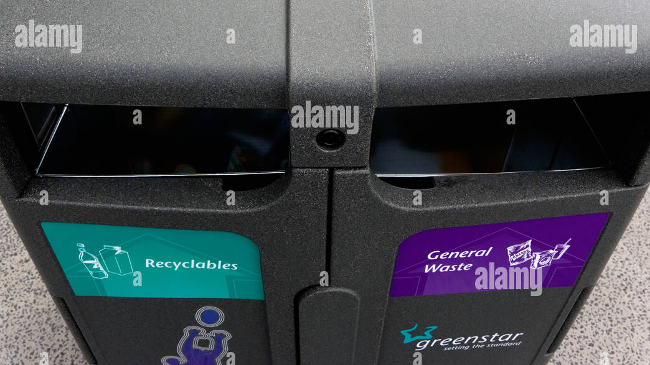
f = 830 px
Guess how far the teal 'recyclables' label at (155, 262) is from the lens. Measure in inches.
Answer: I'd estimate 48.5 in.
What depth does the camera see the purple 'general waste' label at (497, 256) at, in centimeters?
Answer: That's 125.8 cm.
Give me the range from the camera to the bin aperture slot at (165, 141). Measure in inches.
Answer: The camera is 55.1 in from the bin aperture slot at (165, 141).
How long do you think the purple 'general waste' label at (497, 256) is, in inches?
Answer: About 12.2 in.
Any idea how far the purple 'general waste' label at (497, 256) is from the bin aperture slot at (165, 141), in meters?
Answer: I get 0.575 m.
